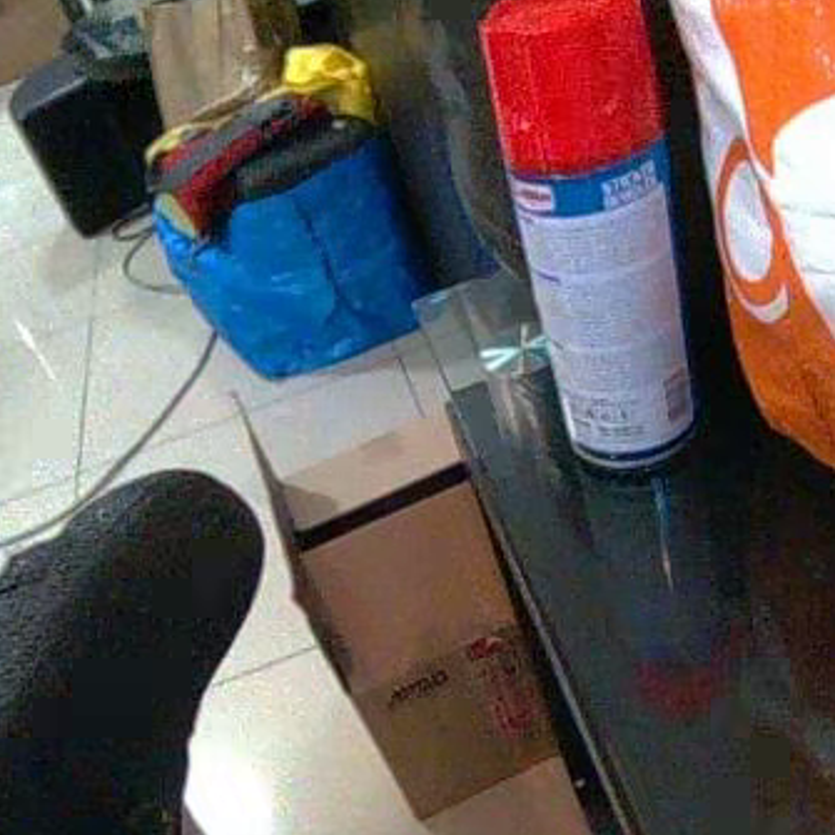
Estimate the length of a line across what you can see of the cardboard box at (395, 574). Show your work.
True size ≈ 34.6 cm
Opposite edges: (355, 452), (469, 793)
Size in pixels = √((469 - 355)² + (793 - 452)²) = 360 px
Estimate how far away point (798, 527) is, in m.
0.40
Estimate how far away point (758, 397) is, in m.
0.37
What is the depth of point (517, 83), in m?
0.34
